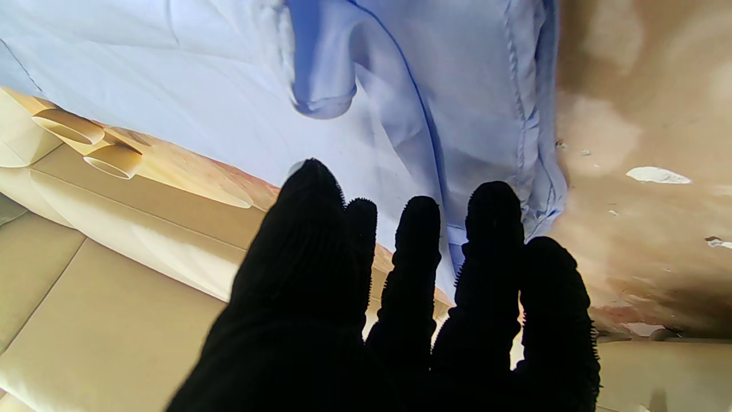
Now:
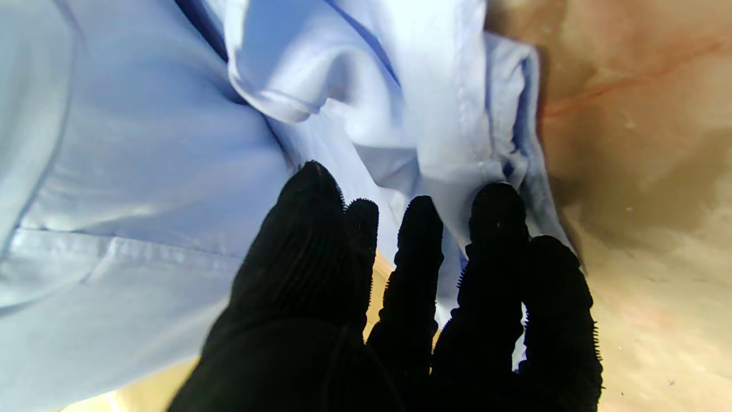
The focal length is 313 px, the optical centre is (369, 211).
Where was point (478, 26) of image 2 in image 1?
out of view
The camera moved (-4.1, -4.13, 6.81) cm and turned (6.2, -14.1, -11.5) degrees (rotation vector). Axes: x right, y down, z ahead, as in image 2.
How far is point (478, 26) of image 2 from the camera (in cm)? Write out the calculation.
Match in image 1: out of view, so can't triangulate
Depth by eye ~ 8.1 cm
